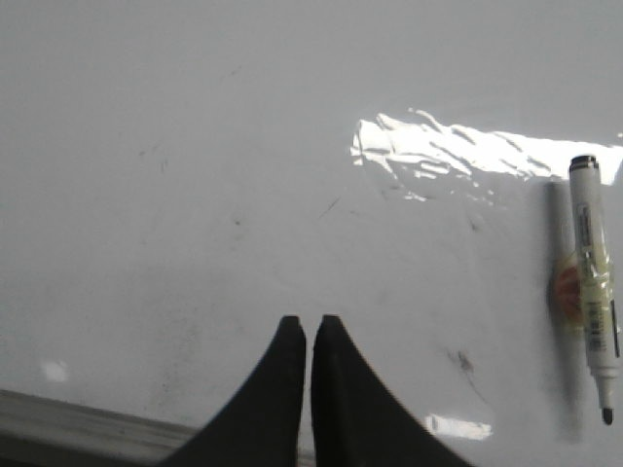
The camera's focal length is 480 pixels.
the spot at pixel column 7, row 191 depth estimate (cm): 27.5
range to the spot at pixel column 369, row 46 (cm): 30.7
the spot at pixel column 314, row 60 depth (cm): 30.3
camera depth of the spot at pixel column 251, row 53 (cm): 30.3
distance from camera to the spot at pixel column 109, row 308 (cm): 26.0
proximity winner the spot at pixel column 359, row 413 vs the spot at pixel column 370, row 358: spot at pixel column 359, row 413
point-to-point distance the spot at pixel column 7, row 191–the spot at pixel column 314, row 60 (cm): 19.7
